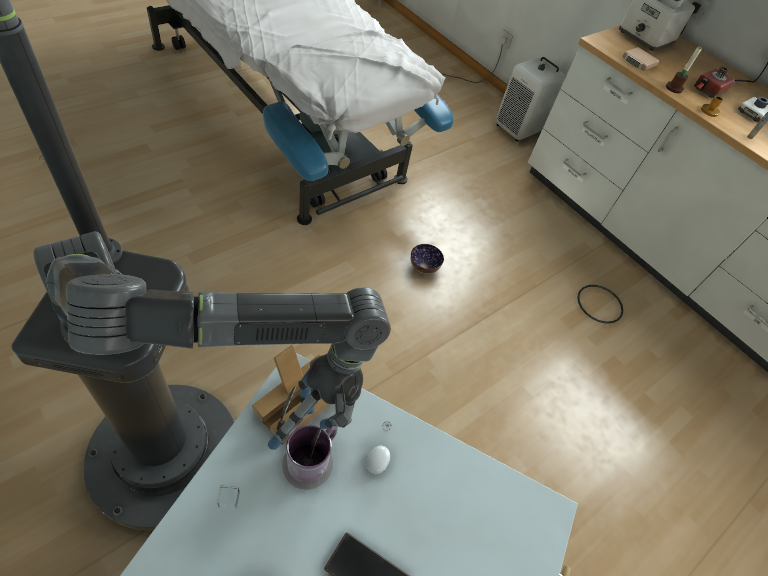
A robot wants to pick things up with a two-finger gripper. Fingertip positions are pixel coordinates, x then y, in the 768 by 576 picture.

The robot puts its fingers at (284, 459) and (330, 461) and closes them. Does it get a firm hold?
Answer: Yes

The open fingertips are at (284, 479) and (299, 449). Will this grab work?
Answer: Yes

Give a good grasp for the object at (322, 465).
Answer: [[284, 464], [331, 461]]

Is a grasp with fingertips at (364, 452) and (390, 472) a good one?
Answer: Yes

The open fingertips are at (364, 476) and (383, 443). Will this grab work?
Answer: Yes

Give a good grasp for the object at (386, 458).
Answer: [[364, 453], [390, 469]]

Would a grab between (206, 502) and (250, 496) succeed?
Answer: Yes

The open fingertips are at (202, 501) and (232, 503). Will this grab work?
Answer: No

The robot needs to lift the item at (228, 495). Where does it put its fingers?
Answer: [[214, 498], [243, 500]]

